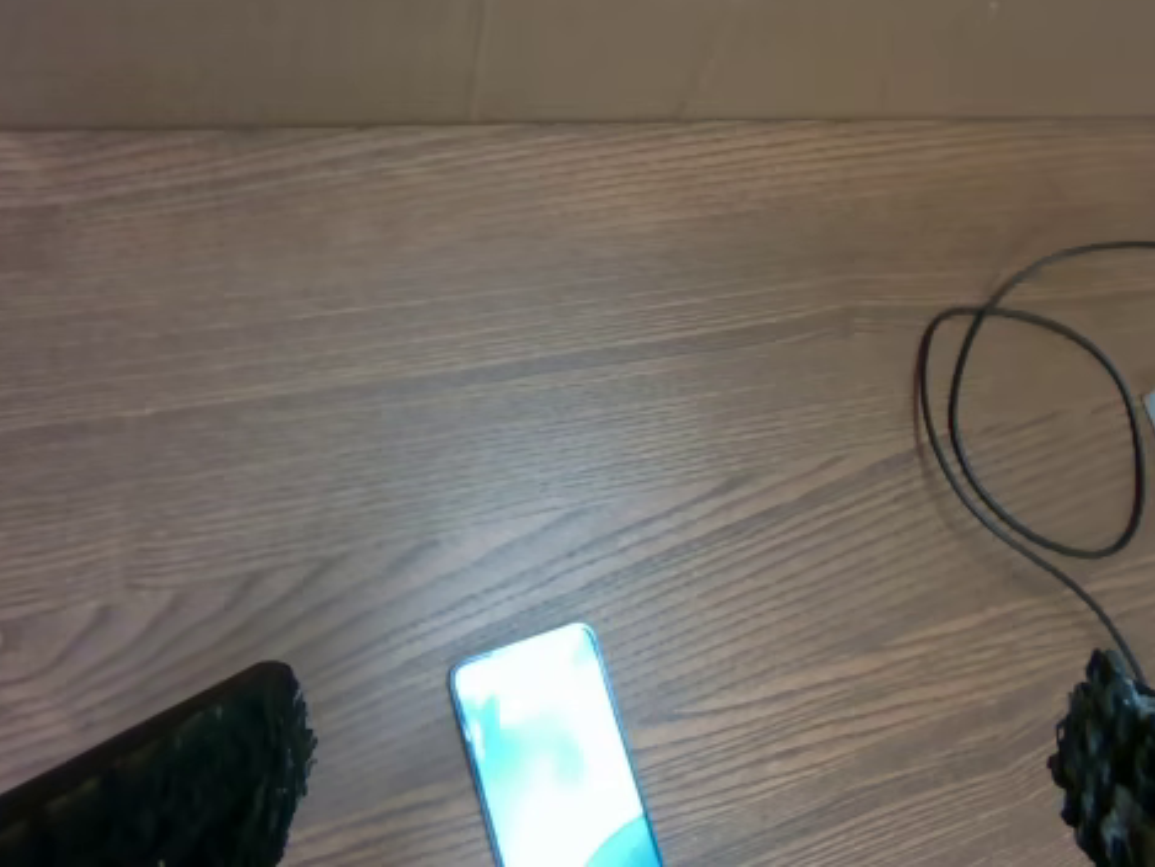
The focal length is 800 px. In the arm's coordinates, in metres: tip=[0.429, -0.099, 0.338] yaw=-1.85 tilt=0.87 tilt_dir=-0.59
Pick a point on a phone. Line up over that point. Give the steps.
Phone: pixel (530, 690)
Spot straight below the gripper: (459, 716)
Error right in the picture ≈ 0.034 m
Error up in the picture ≈ 0.013 m
Picture right, in the arm's axes = (cos(yaw), sin(yaw)) = (cos(-1.85), sin(-1.85)) = (-0.276, -0.961)
Picture up, in the arm's axes = (-sin(yaw), cos(yaw)) = (0.961, -0.276)
Move = error right × picture right + error up × picture up = 0.034 × (-0.276, -0.961) + 0.013 × (0.961, -0.276) = (0.003, -0.036) m
Target = tip + move = (0.429, -0.099) + (0.003, -0.036) = (0.432, -0.135) m
Distance to move = √(0.003² + (-0.036)²) = 0.036 m
Lined up before the move (within 0.02 m)? 0.036 ≥ 0.02, so no
